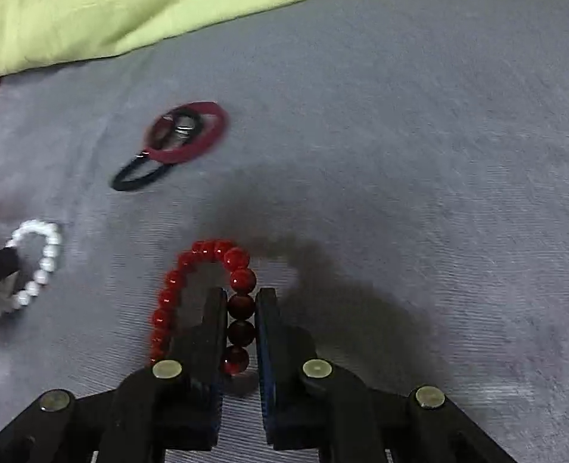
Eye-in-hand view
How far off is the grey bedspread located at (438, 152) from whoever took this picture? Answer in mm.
I'd say 153mm.
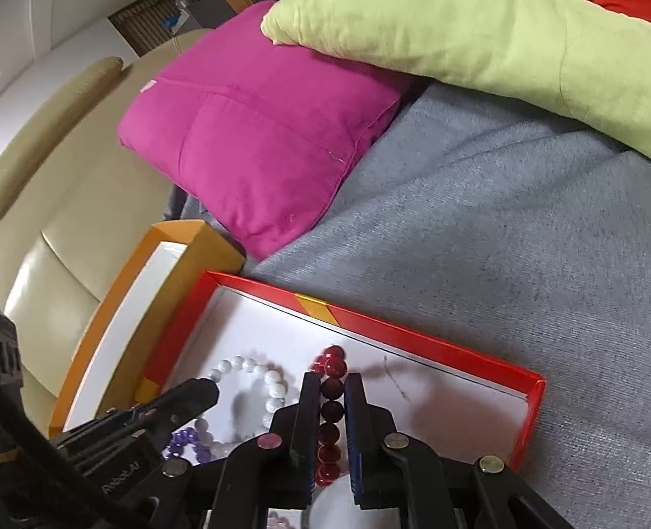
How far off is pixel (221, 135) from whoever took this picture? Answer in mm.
I'd say 279mm.
